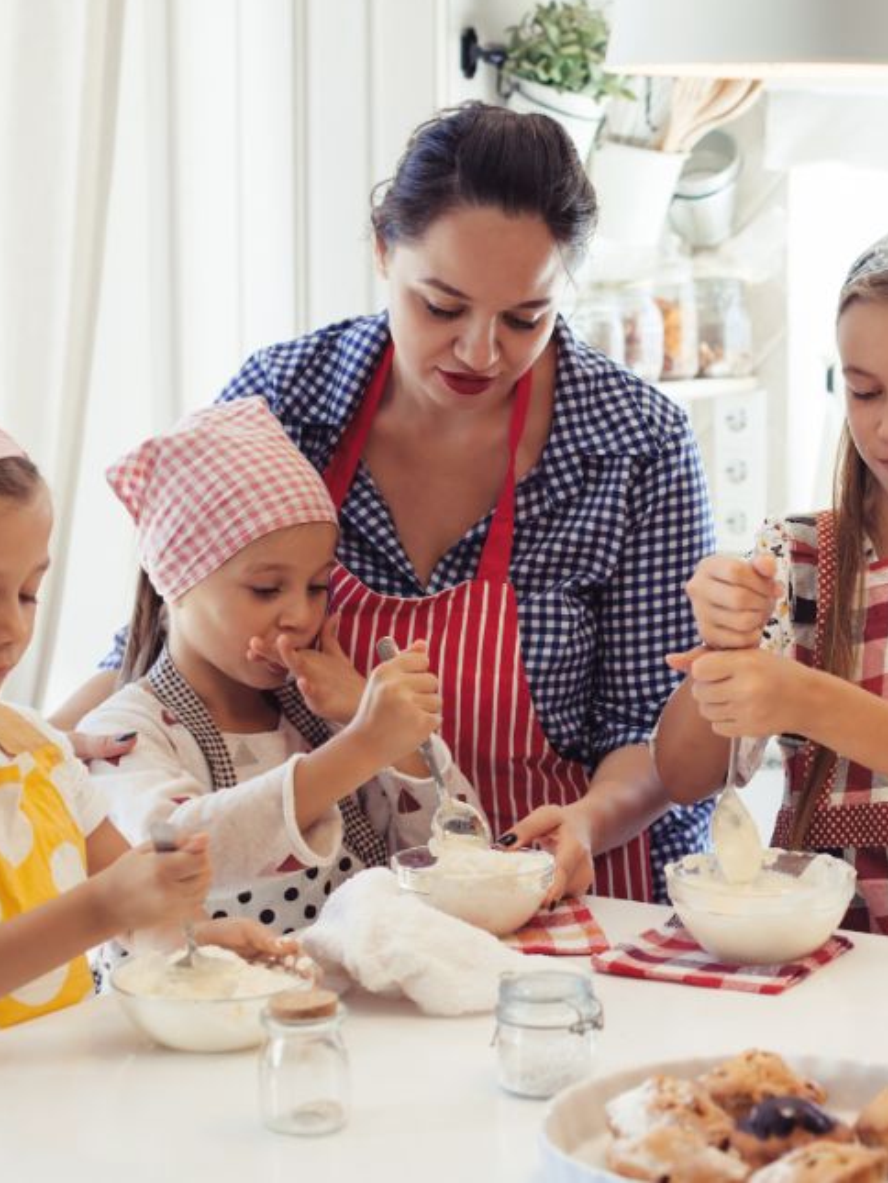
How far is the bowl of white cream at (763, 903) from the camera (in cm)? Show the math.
Edges: (671, 903), (855, 891)
Real size ≈ 14.2 cm
Apparent size = √((855 − 671)² + (903 − 891)²) = 184 px
Focal length ≈ 2060 px
Distance = focal length × real size ÷ apparent size = 2060 × 14.2 ÷ 184 = 159.0 cm
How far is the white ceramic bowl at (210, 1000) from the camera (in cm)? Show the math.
Edges: (109, 984), (313, 984)
Real size ≈ 13.7 cm
Apparent size = 313 − 109 = 204 px
Distance = focal length × real size ÷ apparent size = 2060 × 13.7 ÷ 204 = 138.3 cm
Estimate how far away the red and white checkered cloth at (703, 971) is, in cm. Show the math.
Edges: (593, 964), (853, 945)
Real size ≈ 20.1 cm
Apparent size = √((853 − 593)² + (964 − 945)²) = 261 px
Distance = focal length × real size ÷ apparent size = 2060 × 20.1 ÷ 261 = 158.6 cm
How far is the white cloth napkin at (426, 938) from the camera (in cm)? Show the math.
Edges: (326, 899), (495, 1005)
Real size ≈ 14.5 cm
Apparent size = √((495 − 326)² + (1005 − 899)²) = 199 px
Distance = focal length × real size ÷ apparent size = 2060 × 14.5 ÷ 199 = 150.1 cm
